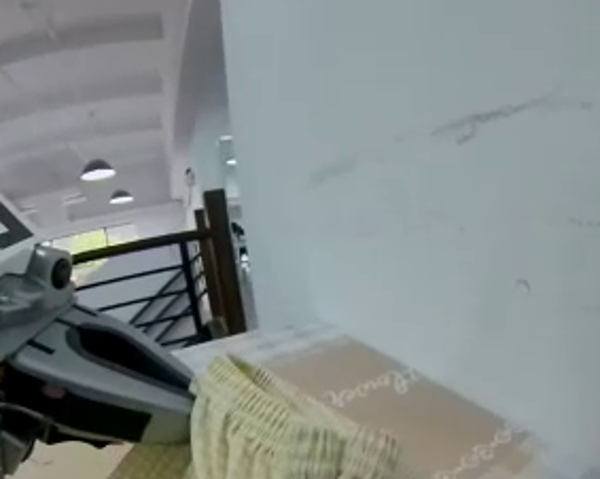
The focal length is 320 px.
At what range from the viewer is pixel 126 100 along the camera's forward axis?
496.4 centimetres

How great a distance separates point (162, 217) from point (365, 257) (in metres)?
5.83

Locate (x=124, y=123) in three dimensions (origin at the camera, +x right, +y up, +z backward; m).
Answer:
(-2.871, 2.026, -5.148)

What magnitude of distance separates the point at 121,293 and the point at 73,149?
4.03 meters

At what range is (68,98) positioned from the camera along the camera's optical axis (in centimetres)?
428.8

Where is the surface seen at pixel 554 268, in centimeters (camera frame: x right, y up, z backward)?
(20.1, -1.1, -21.5)

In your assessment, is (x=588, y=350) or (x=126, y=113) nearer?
(x=588, y=350)

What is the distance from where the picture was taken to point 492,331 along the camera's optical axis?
10.62 inches

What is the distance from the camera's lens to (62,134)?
4.80 meters

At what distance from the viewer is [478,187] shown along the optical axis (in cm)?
28.5

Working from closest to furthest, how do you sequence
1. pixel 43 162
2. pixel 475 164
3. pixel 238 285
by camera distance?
pixel 475 164, pixel 238 285, pixel 43 162

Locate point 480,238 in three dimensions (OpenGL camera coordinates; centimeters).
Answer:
(17.0, 0.8, -28.5)

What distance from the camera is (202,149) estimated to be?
4.76 metres

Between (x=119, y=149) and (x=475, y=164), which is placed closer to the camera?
(x=475, y=164)

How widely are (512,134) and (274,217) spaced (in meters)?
0.67

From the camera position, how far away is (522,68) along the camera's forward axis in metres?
0.23

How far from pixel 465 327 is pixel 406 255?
4.73 inches

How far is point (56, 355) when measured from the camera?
0.429ft

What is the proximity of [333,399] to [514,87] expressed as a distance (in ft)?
1.18

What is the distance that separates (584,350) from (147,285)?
2754 millimetres

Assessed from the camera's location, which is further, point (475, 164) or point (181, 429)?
point (475, 164)

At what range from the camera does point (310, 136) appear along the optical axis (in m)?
0.61

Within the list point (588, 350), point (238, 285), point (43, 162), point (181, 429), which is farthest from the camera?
point (43, 162)
